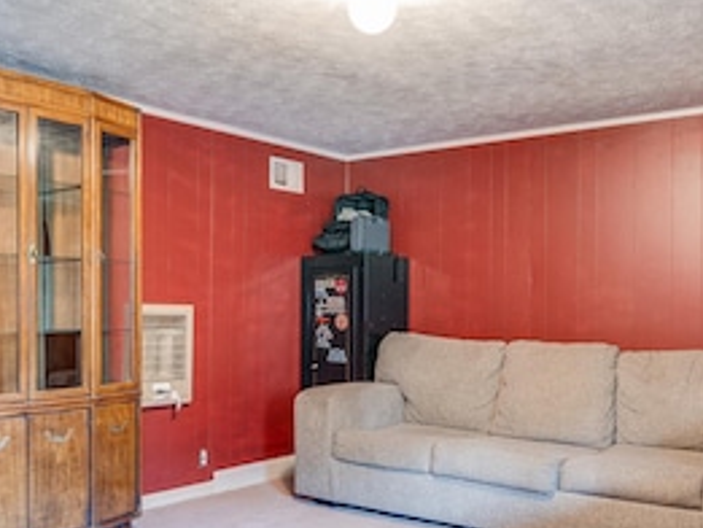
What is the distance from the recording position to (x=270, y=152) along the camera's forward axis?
542 centimetres

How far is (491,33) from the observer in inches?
131

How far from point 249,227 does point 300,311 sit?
0.74m

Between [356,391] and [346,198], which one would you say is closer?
[356,391]

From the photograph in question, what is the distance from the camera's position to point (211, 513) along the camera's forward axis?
14.4 ft

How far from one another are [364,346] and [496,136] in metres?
1.60

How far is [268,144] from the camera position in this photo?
17.7ft

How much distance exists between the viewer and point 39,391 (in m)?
3.63

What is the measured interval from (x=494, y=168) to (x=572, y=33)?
1984 millimetres

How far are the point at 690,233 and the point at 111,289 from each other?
314cm

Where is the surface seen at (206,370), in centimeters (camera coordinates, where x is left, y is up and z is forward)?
(89, -66, 492)

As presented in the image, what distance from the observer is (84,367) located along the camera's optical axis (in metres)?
3.83

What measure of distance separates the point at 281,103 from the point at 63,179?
1.29 meters

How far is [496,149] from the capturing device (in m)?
5.28

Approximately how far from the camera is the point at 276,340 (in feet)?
17.8

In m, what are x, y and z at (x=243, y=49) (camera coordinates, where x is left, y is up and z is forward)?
(0.47, 0.92, 3.58)

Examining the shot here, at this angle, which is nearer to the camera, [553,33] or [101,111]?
[553,33]

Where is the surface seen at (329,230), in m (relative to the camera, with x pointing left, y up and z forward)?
(0.15, 0.22, 5.58)

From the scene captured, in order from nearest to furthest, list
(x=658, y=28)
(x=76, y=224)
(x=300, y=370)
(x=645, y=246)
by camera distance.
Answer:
(x=658, y=28), (x=76, y=224), (x=645, y=246), (x=300, y=370)

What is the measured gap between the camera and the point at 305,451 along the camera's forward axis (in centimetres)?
463

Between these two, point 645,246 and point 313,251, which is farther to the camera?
point 313,251

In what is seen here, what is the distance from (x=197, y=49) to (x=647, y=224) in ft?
8.84

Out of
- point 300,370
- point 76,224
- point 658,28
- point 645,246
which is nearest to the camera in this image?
point 658,28
